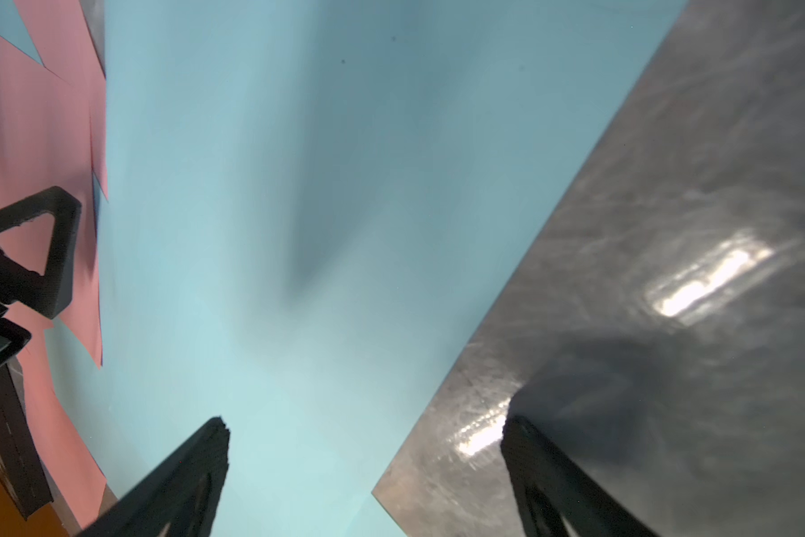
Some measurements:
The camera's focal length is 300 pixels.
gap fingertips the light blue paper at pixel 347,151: 86 millimeters
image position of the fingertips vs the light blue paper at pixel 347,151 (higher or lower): lower
